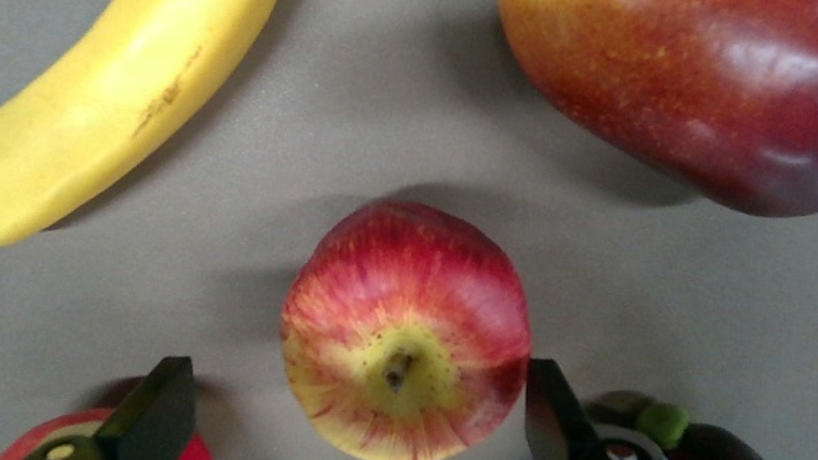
Prompt: To put the apple at the oblong fruit @ (683, 40), which way in the frame must it move? Answer with up or down.
Response: Up

Prompt: Which way does the apple have to go in the picture to reach the banana? Up or down?
Response: Up

Prompt: Horizontal direction for moving the apple to the banana? (left/right)
Response: Left

Prompt: Is the apple narrow enough to fit in the gripper, which opens to 14 cm?
Response: Yes

Prompt: To get the oblong fruit @ (683, 40) over to the banana, would it have to go right or left in the image?
Response: Left

